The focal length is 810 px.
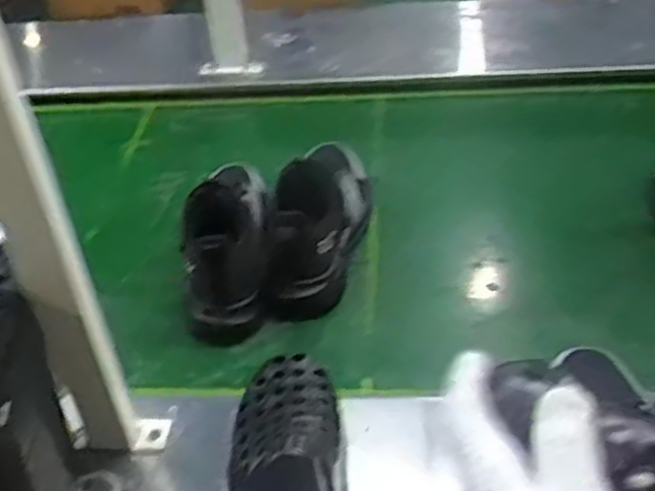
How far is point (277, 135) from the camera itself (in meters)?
1.152

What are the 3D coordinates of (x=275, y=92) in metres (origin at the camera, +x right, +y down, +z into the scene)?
(-0.073, -0.212, 1.118)

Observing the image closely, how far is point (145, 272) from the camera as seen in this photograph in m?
0.885

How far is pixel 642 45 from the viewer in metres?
1.080

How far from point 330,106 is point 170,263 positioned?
35.2cm

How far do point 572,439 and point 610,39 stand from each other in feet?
2.879

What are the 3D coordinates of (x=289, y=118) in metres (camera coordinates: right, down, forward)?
(-0.054, -0.180, 1.135)

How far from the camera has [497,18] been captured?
119.3 cm

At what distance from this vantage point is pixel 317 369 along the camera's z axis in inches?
23.07

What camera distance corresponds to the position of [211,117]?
44.66 inches

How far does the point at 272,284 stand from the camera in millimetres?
789

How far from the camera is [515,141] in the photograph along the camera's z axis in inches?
42.96

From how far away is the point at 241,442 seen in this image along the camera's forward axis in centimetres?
55.4

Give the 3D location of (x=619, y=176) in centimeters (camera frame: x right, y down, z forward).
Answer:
(31.2, -7.4, 87.3)

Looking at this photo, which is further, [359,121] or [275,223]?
[359,121]

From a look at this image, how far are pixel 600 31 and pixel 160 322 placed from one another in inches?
28.81

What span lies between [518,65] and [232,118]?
40.7cm

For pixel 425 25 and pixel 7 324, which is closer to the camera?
pixel 7 324

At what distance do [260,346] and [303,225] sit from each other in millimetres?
122

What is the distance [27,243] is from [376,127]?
2.148ft

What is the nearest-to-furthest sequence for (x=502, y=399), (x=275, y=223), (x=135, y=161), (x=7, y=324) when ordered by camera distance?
(x=502, y=399) < (x=7, y=324) < (x=275, y=223) < (x=135, y=161)

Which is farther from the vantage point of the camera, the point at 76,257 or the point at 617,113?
the point at 617,113

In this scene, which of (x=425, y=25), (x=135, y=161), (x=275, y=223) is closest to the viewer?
(x=275, y=223)
